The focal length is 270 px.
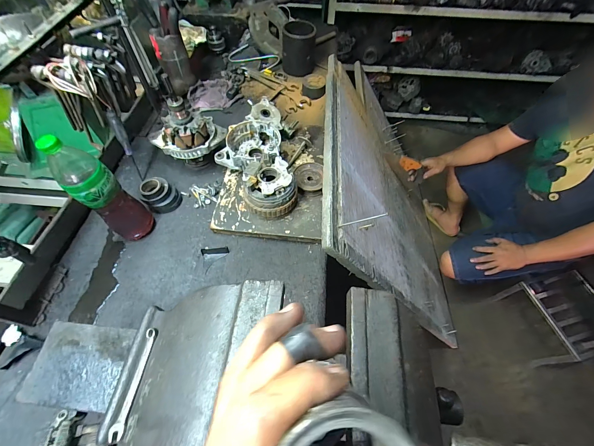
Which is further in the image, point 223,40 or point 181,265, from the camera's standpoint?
point 223,40

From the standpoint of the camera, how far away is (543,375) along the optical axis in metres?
1.399

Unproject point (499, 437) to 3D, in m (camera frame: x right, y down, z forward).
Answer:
(0.840, 0.887, 1.127)

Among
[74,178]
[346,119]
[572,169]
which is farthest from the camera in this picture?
[572,169]

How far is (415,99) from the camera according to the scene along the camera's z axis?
6.918 feet

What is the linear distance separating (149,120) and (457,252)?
1250mm

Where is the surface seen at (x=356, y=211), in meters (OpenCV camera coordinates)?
(0.142, -0.027, 0.647)

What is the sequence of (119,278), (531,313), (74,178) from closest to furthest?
1. (74,178)
2. (119,278)
3. (531,313)

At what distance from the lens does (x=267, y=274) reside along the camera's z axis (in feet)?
1.951

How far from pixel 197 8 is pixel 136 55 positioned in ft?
1.402

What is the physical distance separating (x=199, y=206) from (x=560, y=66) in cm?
250.6

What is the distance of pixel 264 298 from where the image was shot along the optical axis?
0.290 meters

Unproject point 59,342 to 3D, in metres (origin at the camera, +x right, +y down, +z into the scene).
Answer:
(-0.331, 0.167, 0.380)

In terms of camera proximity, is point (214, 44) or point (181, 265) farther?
point (214, 44)

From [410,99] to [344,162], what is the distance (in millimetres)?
1817

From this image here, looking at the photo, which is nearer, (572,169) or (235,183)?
(235,183)

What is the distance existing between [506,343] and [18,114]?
7.058ft

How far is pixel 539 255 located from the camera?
3.563 feet

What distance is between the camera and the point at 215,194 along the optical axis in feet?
2.304

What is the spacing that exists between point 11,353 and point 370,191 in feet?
2.831

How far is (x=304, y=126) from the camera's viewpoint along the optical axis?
83.5 cm

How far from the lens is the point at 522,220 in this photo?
1.120 m

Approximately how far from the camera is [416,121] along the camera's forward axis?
2.228 metres
